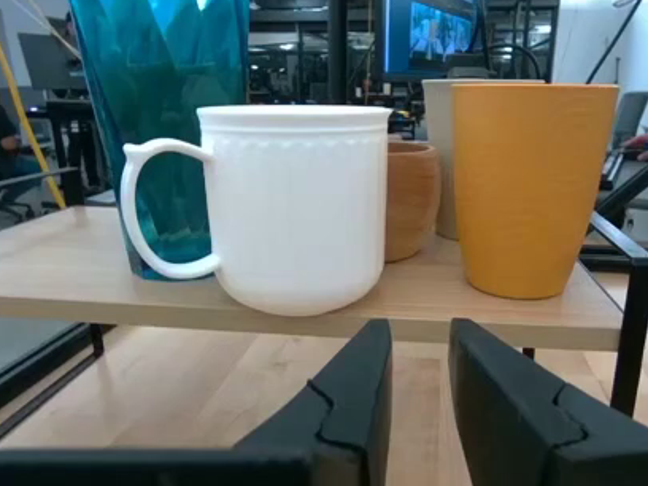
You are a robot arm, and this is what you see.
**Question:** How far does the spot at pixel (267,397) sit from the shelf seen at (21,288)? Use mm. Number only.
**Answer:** 212

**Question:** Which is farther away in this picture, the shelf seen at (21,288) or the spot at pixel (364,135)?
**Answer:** shelf seen at (21,288)

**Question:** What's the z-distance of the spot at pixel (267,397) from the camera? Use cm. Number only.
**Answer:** 42.5

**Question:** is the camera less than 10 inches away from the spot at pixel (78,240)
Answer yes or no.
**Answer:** No

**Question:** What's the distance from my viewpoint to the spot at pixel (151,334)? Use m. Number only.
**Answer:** 0.547

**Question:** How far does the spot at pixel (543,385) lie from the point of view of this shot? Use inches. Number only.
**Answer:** 2.8

